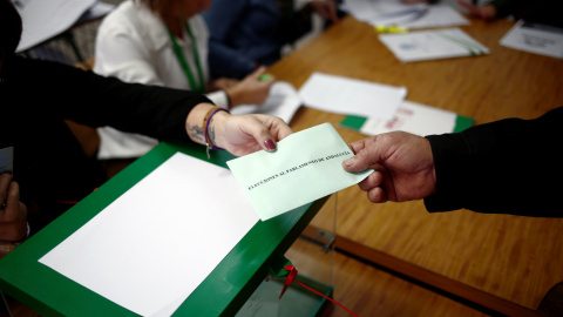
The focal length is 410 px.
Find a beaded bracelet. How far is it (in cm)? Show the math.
Pixel: (207, 128)
Endpoints: (208, 159), (214, 107)
Size in the image = √((214 − 208)² + (159 − 107)²) = 52 px
True size ≈ 8.3 cm
Distance = focal length × true size / size in the image = 410 × 8.3 / 52 = 65.4 cm
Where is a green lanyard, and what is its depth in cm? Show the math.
Pixel: (184, 63)
Endpoints: (169, 28), (201, 93)
Size in the image = √((201 − 169)² + (93 − 28)²) = 72 px
True size ≈ 21.3 cm
Distance = focal length × true size / size in the image = 410 × 21.3 / 72 = 121.3 cm
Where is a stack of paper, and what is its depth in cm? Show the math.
Pixel: (411, 121)
Endpoints: (340, 123), (473, 120)
Size in the image = √((473 − 340)² + (123 − 120)²) = 133 px
True size ≈ 30.8 cm
Distance = focal length × true size / size in the image = 410 × 30.8 / 133 = 94.9 cm
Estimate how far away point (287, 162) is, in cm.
54.3
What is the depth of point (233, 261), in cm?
48.3
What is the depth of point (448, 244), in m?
0.712
